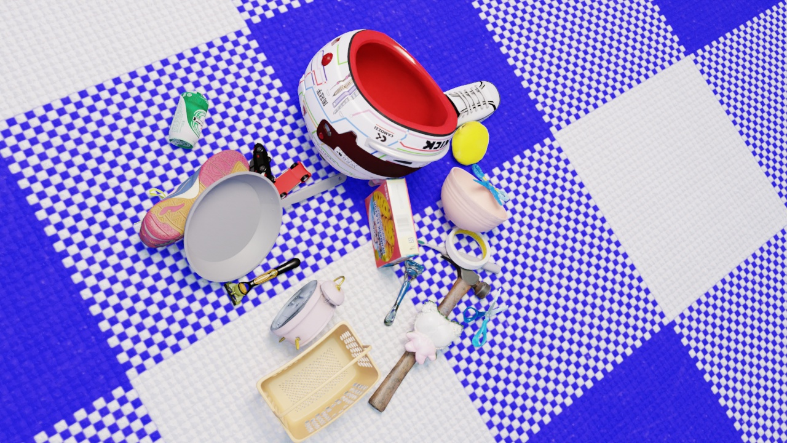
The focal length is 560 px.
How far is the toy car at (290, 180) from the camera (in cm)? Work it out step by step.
Opposite edges: (277, 190), (305, 167)
Actual size across the line of sight ≈ 7.0 cm
Size in pixels = √((305 − 277)² + (190 − 167)²) = 36 px
Distance = focal length × actual size ÷ size in pixels = 560 × 7.0 ÷ 36 = 108.9 cm
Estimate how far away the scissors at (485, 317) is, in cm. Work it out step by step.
Opposite edges: (500, 287), (475, 348)
Actual size across the line of sight ≈ 13.0 cm
Size in pixels = √((500 − 475)² + (348 − 287)²) = 66 px
Distance = focal length × actual size ÷ size in pixels = 560 × 13.0 ÷ 66 = 110.3 cm
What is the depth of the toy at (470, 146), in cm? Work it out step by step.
Opposite edges: (470, 121), (470, 165)
Actual size across the line of sight ≈ 9.2 cm
Size in pixels = 165 − 121 = 44 px
Distance = focal length × actual size ÷ size in pixels = 560 × 9.2 ÷ 44 = 117.1 cm
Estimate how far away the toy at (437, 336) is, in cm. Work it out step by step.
Opposite edges: (455, 321), (419, 364)
Actual size across the line of sight ≈ 10.5 cm
Size in pixels = √((455 − 419)² + (364 − 321)²) = 56 px
Distance = focal length × actual size ÷ size in pixels = 560 × 10.5 ÷ 56 = 105.0 cm
